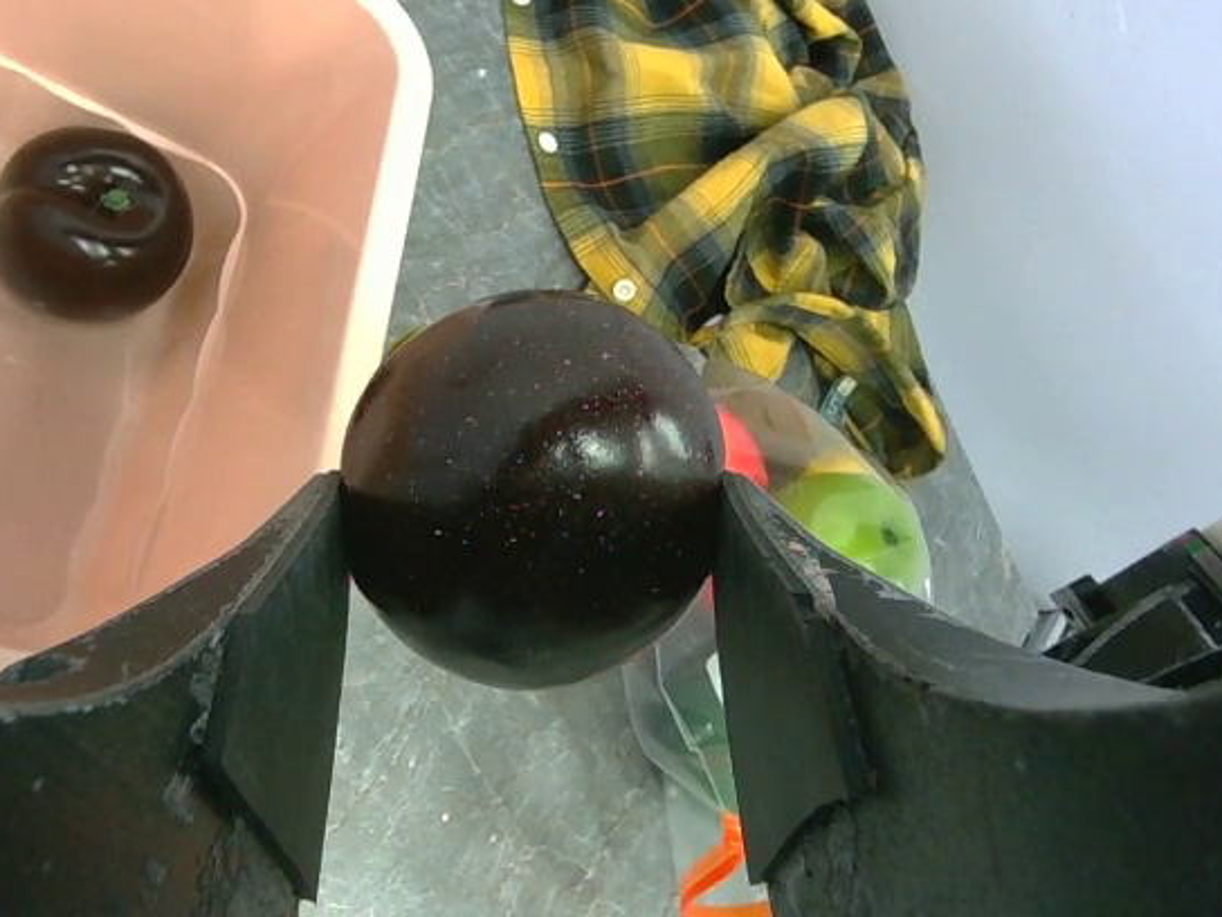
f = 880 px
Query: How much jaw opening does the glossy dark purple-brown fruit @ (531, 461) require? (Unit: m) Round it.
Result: Around 0.06 m, I'd say.
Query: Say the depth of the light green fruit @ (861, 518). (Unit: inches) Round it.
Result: About 16 in.
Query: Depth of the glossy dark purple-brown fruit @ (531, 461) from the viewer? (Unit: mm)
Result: 122 mm, roughly.
